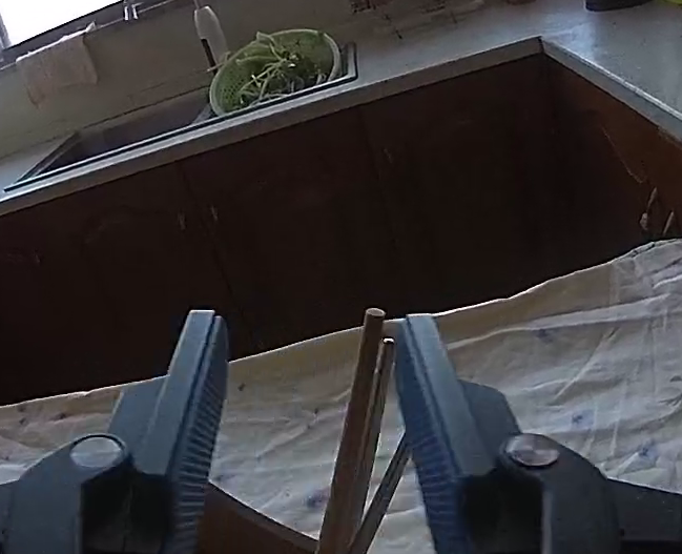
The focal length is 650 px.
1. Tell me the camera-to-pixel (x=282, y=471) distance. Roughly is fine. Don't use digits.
forty-four centimetres
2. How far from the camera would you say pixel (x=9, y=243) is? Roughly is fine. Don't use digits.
one hundred twenty-nine centimetres
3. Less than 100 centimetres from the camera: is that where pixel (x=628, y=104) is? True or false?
true
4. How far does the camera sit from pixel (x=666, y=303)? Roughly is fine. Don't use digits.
forty-four centimetres
